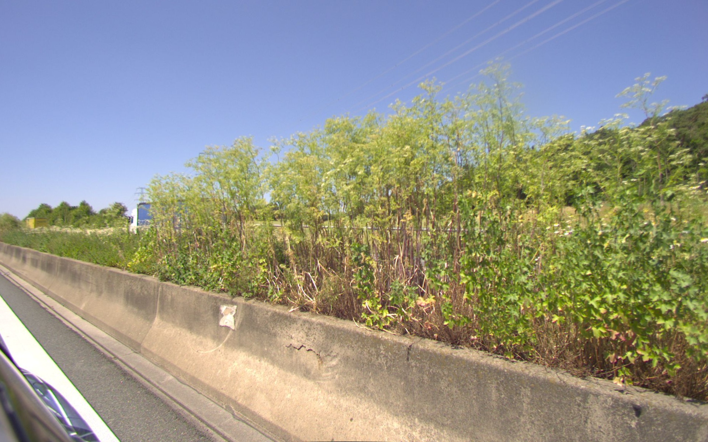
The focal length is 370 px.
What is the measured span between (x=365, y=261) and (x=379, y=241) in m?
0.96

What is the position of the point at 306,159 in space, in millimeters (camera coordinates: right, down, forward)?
(-387, -538, 3360)

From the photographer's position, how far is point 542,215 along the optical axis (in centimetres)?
224

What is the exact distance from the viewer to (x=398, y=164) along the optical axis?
294 centimetres

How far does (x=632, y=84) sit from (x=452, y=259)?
1.60 meters

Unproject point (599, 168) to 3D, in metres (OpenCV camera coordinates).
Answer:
(1.48, -0.30, 2.17)

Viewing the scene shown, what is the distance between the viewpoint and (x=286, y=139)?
372cm

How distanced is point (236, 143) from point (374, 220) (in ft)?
8.63

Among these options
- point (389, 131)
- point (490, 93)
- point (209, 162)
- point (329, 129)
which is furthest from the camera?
point (209, 162)

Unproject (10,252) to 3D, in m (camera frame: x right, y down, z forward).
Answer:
(-13.34, 1.25, 14.50)

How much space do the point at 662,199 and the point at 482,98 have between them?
3.44 feet

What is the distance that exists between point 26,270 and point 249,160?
37.7 feet

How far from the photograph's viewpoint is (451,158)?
2.89m

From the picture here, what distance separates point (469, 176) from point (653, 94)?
1198 mm

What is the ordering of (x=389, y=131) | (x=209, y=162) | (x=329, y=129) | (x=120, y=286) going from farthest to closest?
(x=120, y=286)
(x=209, y=162)
(x=329, y=129)
(x=389, y=131)

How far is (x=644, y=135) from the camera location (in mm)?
2172

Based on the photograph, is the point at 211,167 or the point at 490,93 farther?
the point at 211,167

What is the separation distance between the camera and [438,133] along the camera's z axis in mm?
2958

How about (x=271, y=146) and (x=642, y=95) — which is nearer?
(x=642, y=95)

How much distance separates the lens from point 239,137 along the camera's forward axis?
15.1 feet

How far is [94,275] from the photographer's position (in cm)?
643

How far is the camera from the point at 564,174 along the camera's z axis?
2.31 metres

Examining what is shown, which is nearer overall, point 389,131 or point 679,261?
point 679,261
